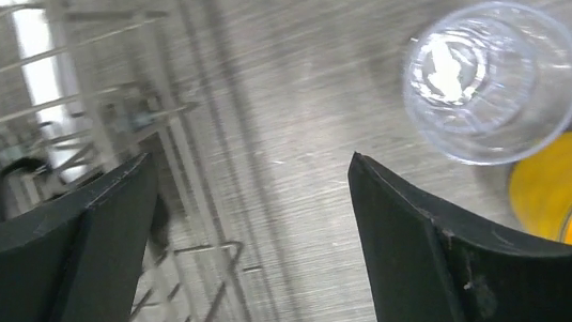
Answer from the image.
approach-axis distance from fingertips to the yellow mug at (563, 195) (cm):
3.4
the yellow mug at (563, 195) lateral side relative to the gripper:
right
